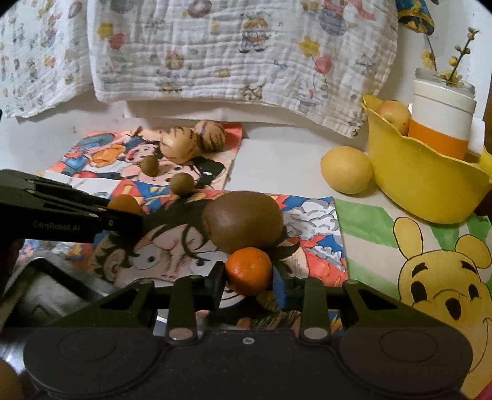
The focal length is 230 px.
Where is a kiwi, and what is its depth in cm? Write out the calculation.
Location: (240, 220)
Opposite edges: (203, 226), (281, 215)
Span in the image = √((281 − 203)² + (226 − 215)²) = 79 px
True span ≈ 6.2 cm
Depth = focal length × true span ÷ span in the image = 230 × 6.2 ÷ 79 = 18.1 cm
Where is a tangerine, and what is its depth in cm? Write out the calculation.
Location: (248, 267)
Opposite edges: (243, 248), (255, 294)
Span in the image = √((255 − 243)² + (294 − 248)²) = 48 px
True span ≈ 3.0 cm
Depth = focal length × true span ÷ span in the image = 230 × 3.0 ÷ 48 = 14.4 cm
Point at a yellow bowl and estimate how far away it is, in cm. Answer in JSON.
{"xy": [441, 189], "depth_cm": 16.4}
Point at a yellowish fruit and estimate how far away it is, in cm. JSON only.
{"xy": [347, 170], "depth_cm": 23.4}
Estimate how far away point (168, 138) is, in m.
0.284
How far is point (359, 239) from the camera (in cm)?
20.1
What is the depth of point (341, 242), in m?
0.190
